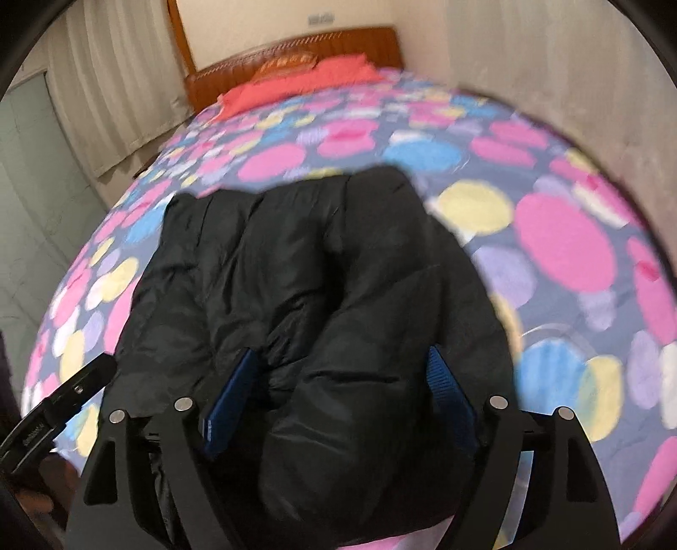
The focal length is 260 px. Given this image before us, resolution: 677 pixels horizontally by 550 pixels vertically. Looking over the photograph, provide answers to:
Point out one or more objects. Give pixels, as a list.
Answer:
- headboard [363, 46]

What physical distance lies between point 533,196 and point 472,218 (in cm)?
12.6

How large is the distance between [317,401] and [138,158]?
7.998 ft

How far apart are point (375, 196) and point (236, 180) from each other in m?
0.41

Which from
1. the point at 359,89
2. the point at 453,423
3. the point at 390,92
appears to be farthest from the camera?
the point at 359,89

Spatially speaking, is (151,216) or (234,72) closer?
(151,216)

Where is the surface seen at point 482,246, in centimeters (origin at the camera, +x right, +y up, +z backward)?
(15.2, 4.0, -25.0)

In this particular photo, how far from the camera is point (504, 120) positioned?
0.47 meters

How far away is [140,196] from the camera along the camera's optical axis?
0.62 meters

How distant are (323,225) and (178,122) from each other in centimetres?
203.2

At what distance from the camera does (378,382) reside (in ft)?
0.31

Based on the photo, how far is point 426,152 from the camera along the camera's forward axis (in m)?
0.40

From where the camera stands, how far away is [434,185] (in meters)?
0.33

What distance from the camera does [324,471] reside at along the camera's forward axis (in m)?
0.07

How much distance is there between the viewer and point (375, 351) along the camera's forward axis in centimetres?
10.0

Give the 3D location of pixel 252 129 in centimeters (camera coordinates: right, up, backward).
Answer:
(-30.2, 52.0, -72.9)

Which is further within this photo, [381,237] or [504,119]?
[504,119]

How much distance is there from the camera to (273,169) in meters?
0.46
